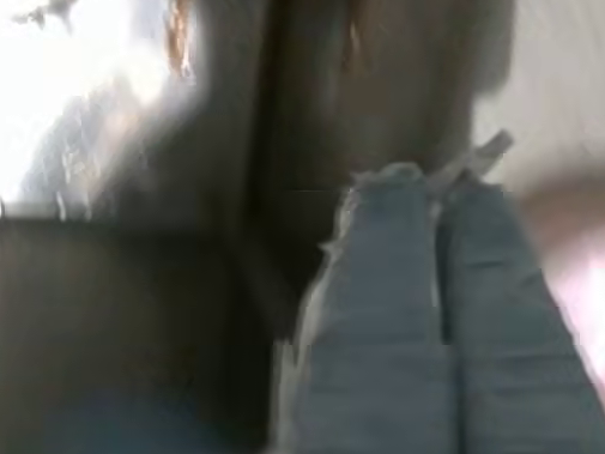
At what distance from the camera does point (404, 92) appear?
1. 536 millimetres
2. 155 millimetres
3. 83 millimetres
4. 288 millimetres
4.
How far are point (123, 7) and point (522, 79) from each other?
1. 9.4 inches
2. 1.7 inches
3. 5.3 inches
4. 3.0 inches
1.
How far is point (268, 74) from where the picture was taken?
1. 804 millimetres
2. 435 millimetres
2.
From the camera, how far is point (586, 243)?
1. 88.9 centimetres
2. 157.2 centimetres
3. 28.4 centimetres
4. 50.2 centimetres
3.
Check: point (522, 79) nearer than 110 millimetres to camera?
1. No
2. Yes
1.
